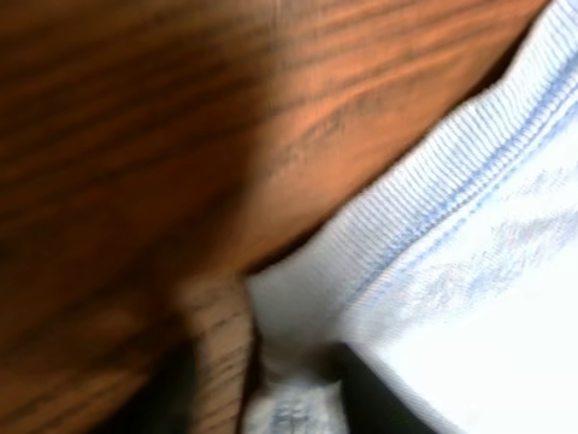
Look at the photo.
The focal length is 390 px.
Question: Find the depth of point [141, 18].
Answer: 6.7 cm.

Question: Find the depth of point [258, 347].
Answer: 9.9 cm.

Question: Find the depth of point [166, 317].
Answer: 9.0 cm.

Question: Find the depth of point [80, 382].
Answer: 9.1 cm.

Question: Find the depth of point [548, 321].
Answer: 11.8 cm.

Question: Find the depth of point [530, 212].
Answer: 10.1 cm.

